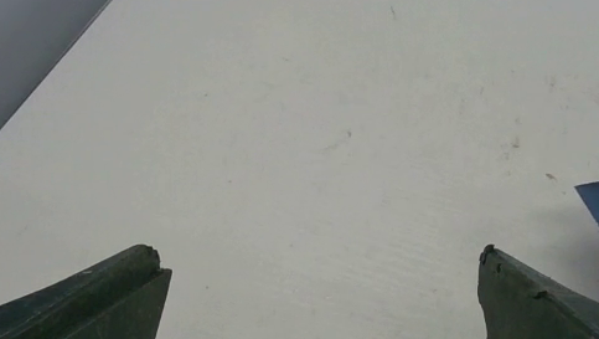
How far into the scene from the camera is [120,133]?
321 millimetres

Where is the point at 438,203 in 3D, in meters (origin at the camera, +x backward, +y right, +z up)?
(-0.281, 0.074, -0.018)

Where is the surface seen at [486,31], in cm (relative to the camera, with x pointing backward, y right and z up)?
(-36.4, 12.9, 9.4)

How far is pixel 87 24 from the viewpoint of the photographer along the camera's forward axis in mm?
402

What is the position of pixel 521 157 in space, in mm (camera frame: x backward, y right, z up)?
(-298, 126, 7)

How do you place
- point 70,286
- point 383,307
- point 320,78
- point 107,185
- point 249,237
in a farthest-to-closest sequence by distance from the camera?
point 320,78 > point 107,185 > point 249,237 > point 383,307 > point 70,286

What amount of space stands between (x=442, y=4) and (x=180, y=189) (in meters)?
0.23

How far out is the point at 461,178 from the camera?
29.1 cm

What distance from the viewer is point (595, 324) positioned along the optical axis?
0.08 meters

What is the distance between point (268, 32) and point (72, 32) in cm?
16.0

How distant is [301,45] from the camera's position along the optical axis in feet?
1.19

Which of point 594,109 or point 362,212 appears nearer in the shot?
point 362,212

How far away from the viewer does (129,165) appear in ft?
1.00

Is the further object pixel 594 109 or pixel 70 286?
pixel 594 109

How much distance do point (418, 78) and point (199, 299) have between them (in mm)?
190

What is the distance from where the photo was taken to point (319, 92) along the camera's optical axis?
13.16 inches

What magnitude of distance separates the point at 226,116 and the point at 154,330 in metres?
0.20

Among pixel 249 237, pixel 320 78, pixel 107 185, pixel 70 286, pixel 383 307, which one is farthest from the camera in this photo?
pixel 320 78

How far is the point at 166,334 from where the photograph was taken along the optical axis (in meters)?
0.24

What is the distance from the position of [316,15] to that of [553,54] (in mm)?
162

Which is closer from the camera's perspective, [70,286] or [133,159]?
[70,286]

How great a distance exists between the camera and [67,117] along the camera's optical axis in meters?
0.33

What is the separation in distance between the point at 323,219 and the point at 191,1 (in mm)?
205
